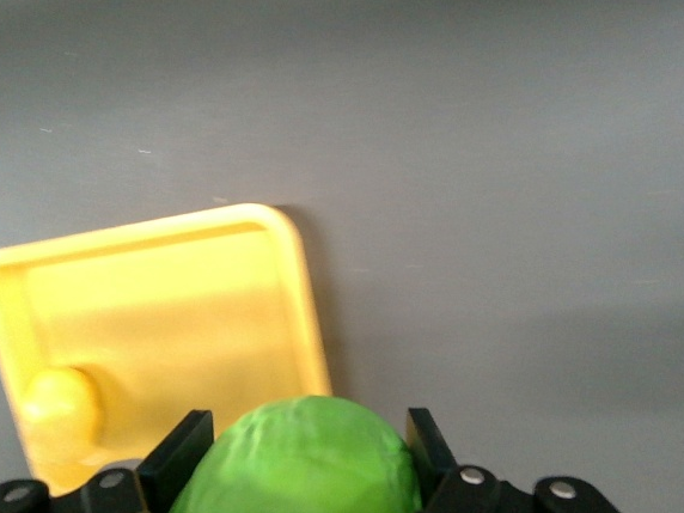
Tell me how far it is between the potato at pixel (61, 411) and the apple at pixel (298, 478). In inches, please. Round it.
Answer: Looks like 16 in.
In this image, which is closer: the apple at pixel (298, 478) or pixel (212, 230)?
Answer: The apple at pixel (298, 478) is nearer.
How much farther than pixel (440, 89) is the potato at pixel (61, 411) from the camera? In inches, please. Round it.
Answer: My estimate is 3 in.
Who is nearer to the camera, the tray at pixel (172, 305) or pixel (227, 451)?
Answer: Pixel (227, 451) is in front.
Depth check: which is nearer the camera, pixel (396, 477) or pixel (295, 197)?
Answer: That would be pixel (396, 477).
is pixel (385, 238) closer than 20 in to the camera
Answer yes or no.
Answer: yes
camera to pixel (587, 215) distance pls
In inches, please. Round it.
Answer: I'd say 13 in.
What is the Euclidean distance between pixel (440, 89) and the tray at pixel (172, 305)? In inches, please. Round it.
Answer: About 11 in.
